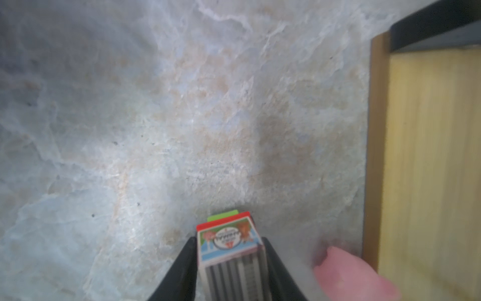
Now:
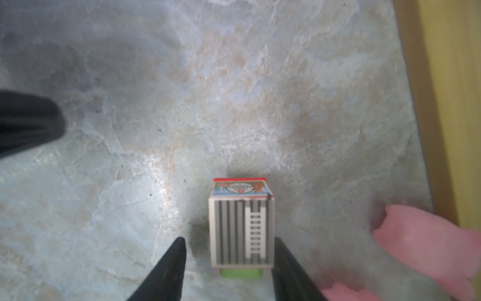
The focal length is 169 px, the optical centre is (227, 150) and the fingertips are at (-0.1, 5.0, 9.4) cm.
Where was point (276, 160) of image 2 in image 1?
[242, 195]
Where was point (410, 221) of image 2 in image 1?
[344, 269]
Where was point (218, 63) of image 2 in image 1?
[198, 82]
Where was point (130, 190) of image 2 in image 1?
[66, 207]
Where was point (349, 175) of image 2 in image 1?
[304, 217]
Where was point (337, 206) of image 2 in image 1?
[289, 243]
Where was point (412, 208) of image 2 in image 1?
[347, 254]
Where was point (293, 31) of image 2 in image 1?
[281, 70]
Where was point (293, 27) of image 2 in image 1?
[282, 66]
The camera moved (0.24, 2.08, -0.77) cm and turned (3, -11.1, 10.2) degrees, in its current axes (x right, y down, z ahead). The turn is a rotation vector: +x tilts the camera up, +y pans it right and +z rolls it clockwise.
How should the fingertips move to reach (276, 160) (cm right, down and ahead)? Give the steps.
Same point in image 1: (242, 195)
Lens distortion: small
With the camera's turn undone = (242, 195) rotated by (-3, 11.1, -10.2) degrees = (286, 200)
Parallax in y = 200 − 160 = 40 px
Pixels from centre = 200 − 150 = 50 px
Depth = (focal length × move down − pixels from centre × move ahead) ÷ parallax = (169 × 2.08 − 50 × (-0.77)) ÷ 40 = (351.52 − (-38.5)) ÷ 40 = 390.02 ÷ 40 = 9.8 cm
Right of the camera = (x − centre x) × depth ÷ focal length = (276 − 227) × 9.8 ÷ 169 = 2.8 cm
Down from the camera = (y − centre y) × depth ÷ focal length = (160 − 150) × 9.8 ÷ 169 = 0.6 cm
Offset = (right, down, depth) − fingertips = (2.8, 0.6, 9.8) − (-0.1, 5.0, 9.4) = (2.9, -4.4, 0.4) cm
Would closing now pinch that exact spot? no
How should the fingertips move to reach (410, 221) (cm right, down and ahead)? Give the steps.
Same point in image 1: (344, 269)
Lens distortion: small
With the camera's turn undone = (344, 269) rotated by (-3, 11.1, -10.2) degrees = (434, 277)
Parallax in y = 277 − 221 = 56 px
Pixels from centre = 277 − 150 = 127 px
Depth = (focal length × move down − pixels from centre × move ahead) ÷ parallax = (169 × 2.08 − 127 × (-0.77)) ÷ 56 = (351.52 − (-97.79)) ÷ 56 = 449.31 ÷ 56 = 8.0 cm
Right of the camera ≈ 8.8 cm
Down from the camera ≈ 3.2 cm
Offset = (right, down, depth) − fingertips = (8.8, 3.2, 8.0) − (-0.1, 5.0, 9.4) = (8.9, -1.8, -1.4) cm
Would closing now pinch that exact spot? no
